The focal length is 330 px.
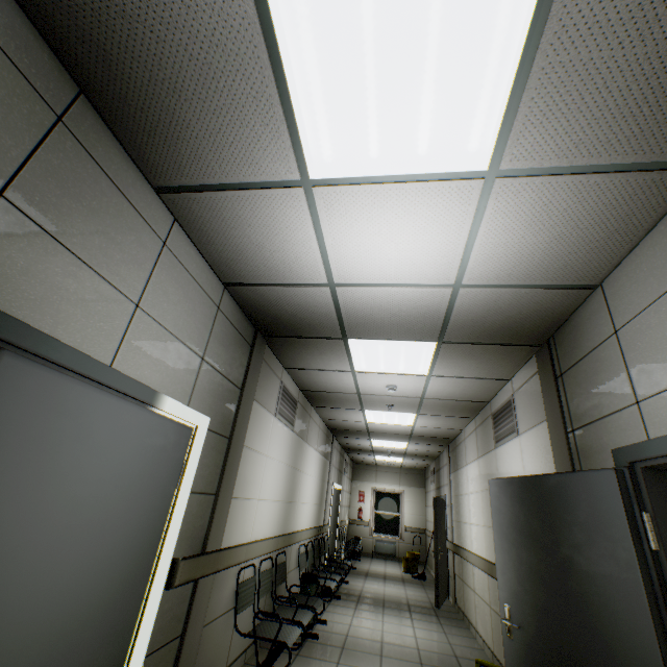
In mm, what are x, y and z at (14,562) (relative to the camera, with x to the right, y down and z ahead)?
(-1317, 943, 1375)

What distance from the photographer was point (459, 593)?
266 inches

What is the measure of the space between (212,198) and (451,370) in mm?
3295

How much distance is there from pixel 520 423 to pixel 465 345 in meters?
1.25

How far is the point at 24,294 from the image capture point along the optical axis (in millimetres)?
1396

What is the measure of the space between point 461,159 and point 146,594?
126 inches

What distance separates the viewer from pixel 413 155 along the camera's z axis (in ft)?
5.60

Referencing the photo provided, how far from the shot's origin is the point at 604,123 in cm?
147

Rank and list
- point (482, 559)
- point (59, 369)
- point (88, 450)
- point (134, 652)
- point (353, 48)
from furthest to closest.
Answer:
point (482, 559)
point (134, 652)
point (88, 450)
point (59, 369)
point (353, 48)

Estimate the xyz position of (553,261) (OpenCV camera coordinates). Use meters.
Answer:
(1.50, -0.49, 2.26)

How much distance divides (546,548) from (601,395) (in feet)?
3.97

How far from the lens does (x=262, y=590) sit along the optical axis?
3.96 m

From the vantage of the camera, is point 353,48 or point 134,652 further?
point 134,652

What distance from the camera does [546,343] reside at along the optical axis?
3211 millimetres

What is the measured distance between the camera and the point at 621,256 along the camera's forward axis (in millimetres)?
2162

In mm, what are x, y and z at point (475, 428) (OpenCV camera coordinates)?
(2506, 1680, 5875)

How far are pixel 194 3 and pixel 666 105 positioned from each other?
6.37 feet

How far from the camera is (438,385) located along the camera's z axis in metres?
4.65

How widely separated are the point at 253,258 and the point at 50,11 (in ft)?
5.04

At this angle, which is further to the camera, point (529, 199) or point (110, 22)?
point (529, 199)

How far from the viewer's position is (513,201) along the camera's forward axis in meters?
1.88

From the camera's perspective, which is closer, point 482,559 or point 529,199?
point 529,199

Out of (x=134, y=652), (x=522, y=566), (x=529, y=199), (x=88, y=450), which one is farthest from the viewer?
(x=522, y=566)
